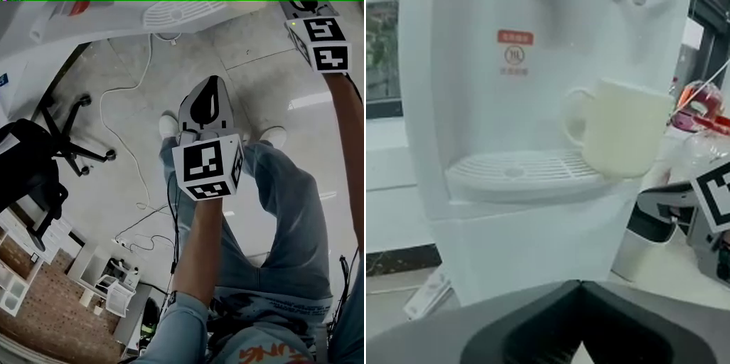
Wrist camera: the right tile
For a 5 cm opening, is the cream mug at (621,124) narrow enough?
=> no
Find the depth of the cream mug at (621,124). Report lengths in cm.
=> 18.7
